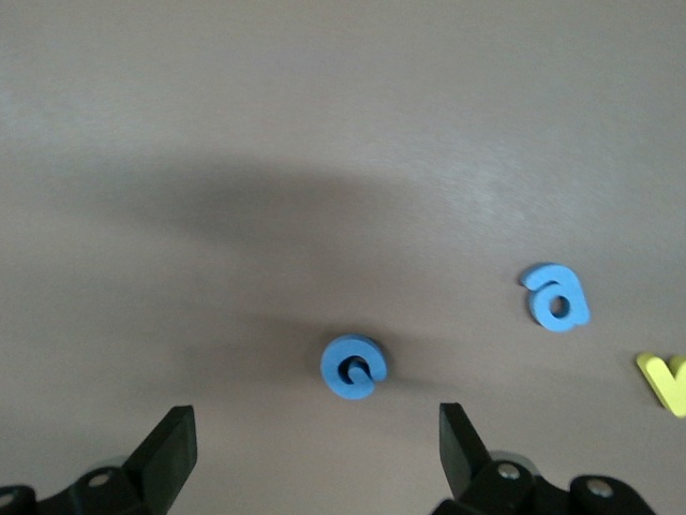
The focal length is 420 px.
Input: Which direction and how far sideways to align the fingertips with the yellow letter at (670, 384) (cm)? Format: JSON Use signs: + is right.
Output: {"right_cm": 16.7}
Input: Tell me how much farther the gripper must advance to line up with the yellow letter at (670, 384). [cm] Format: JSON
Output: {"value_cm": 3.1}
